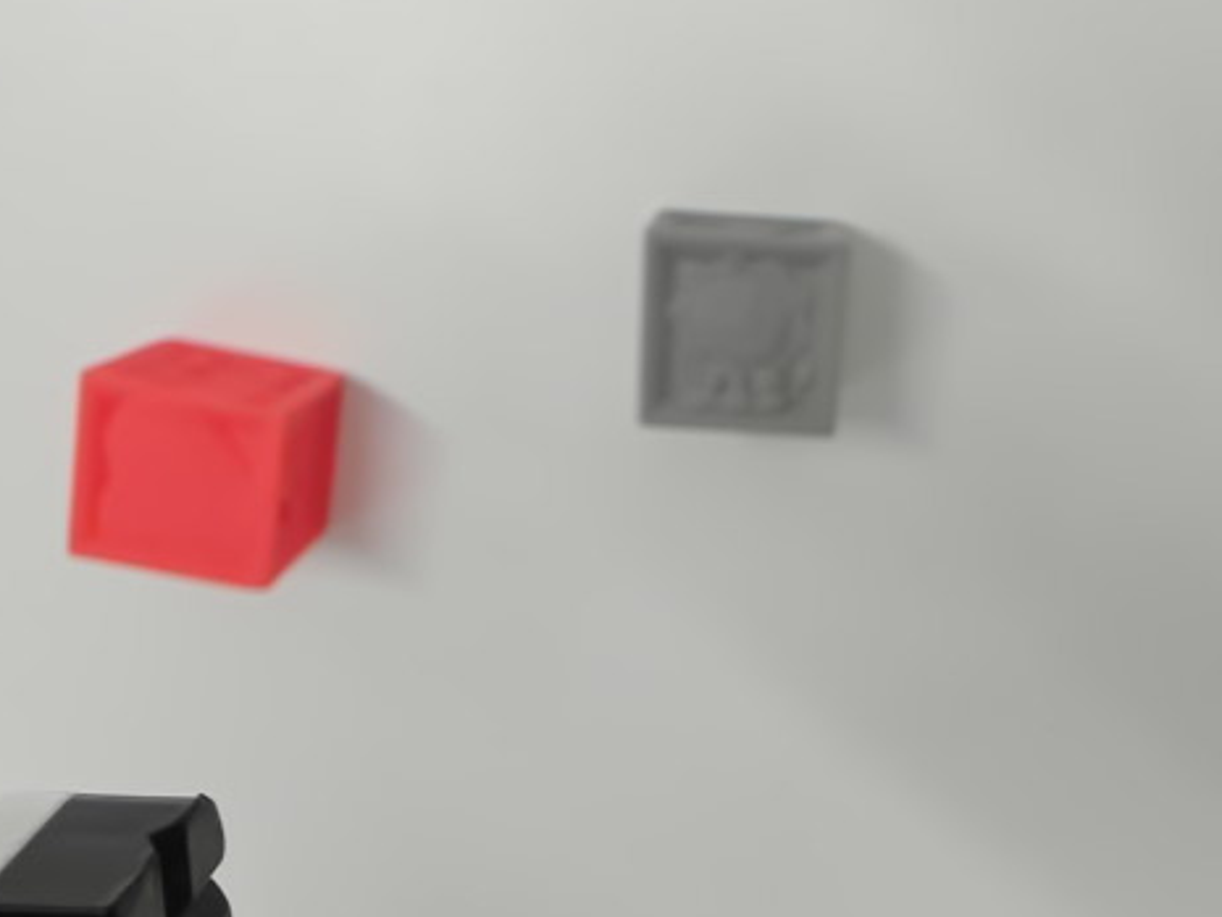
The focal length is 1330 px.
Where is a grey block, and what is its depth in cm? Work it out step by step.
Pixel: (745, 290)
Edges: (645, 316), (841, 329)
Size in the image = √((841 - 645)² + (329 - 316)²) = 196 px
Real size ≈ 5.3 cm
Depth = focal length × real size / size in the image = 1330 × 5.3 / 196 = 36.0 cm
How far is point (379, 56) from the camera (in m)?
0.385
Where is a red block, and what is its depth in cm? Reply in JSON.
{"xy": [208, 445], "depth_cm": 36.5}
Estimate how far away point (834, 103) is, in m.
0.390
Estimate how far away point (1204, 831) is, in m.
0.456
